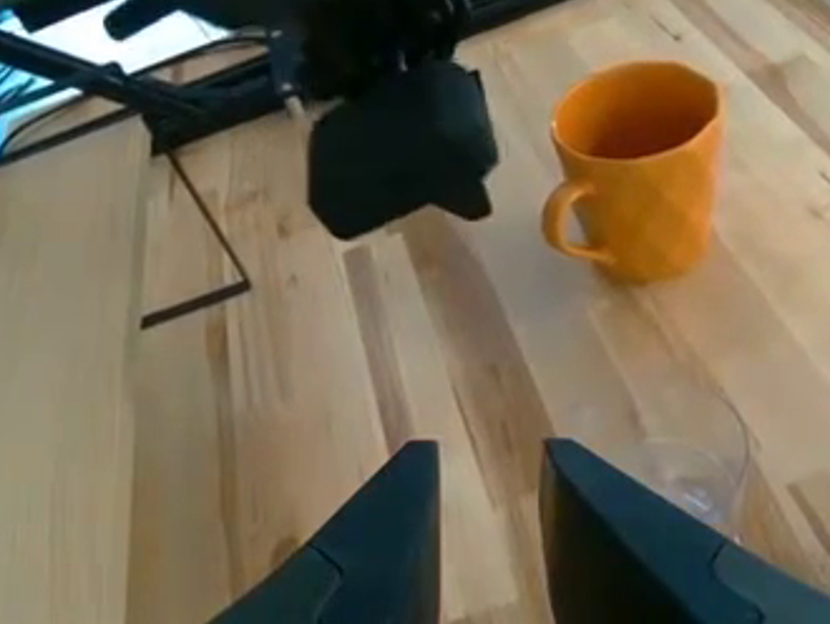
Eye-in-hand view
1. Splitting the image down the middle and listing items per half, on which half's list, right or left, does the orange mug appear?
right
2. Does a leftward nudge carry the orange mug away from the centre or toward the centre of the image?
toward the centre
